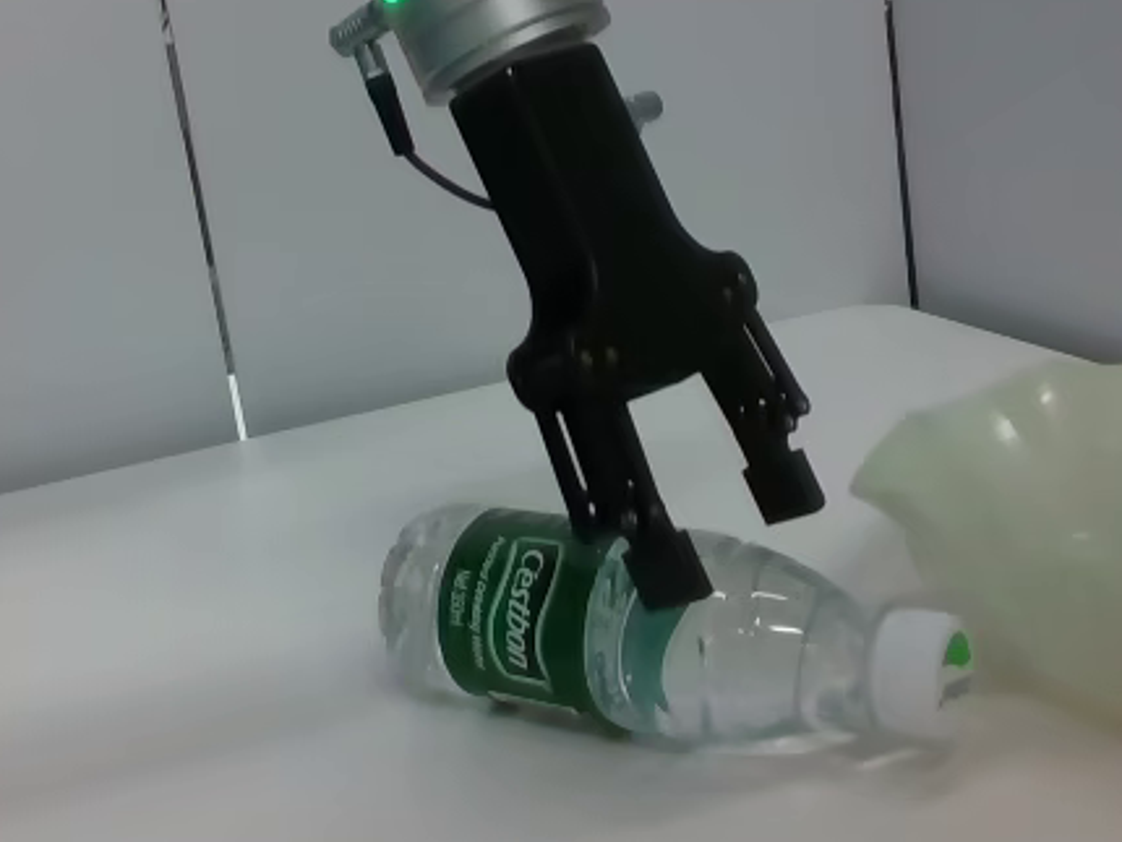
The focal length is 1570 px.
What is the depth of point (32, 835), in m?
0.469
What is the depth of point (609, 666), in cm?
44.8
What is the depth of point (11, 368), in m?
0.831
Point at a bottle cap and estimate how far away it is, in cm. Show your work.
Pixel: (919, 653)
Edges: (913, 738), (926, 611)
Span in pixels = sqrt((926 - 913)^2 + (738 - 611)^2) = 128 px
Actual span: about 3.3 cm
Depth = focal length * actual span / span in pixels = 1570 * 3.3 / 128 = 40.5 cm
